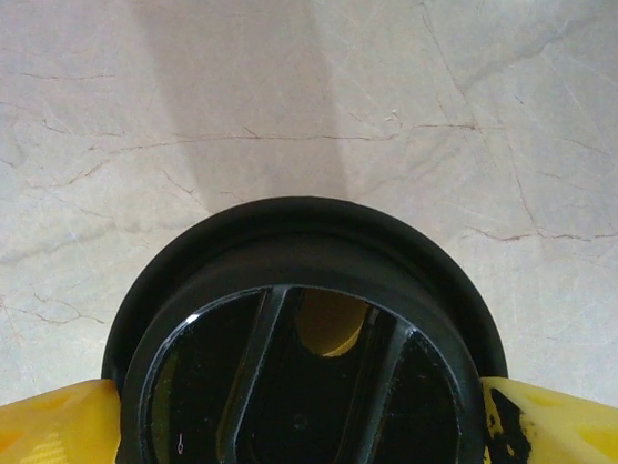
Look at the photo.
- viewer distance to the spot at 425,457: 3.4 inches
- viewer distance to the spot at 164,18: 7.5 inches
- viewer distance to the spot at 46,325: 8.0 inches
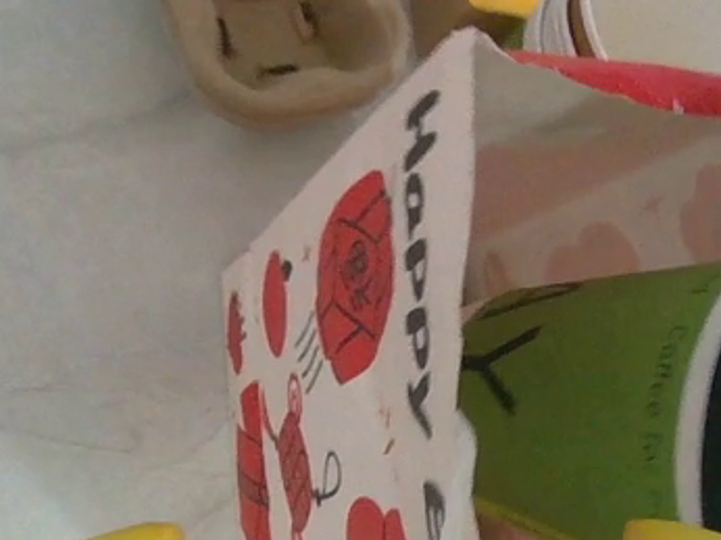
- viewer distance to the spot at 365,146: 7.8 inches
- viewer distance to the spot at 486,44: 5.9 inches
- viewer distance to the spot at 255,426: 12.7 inches
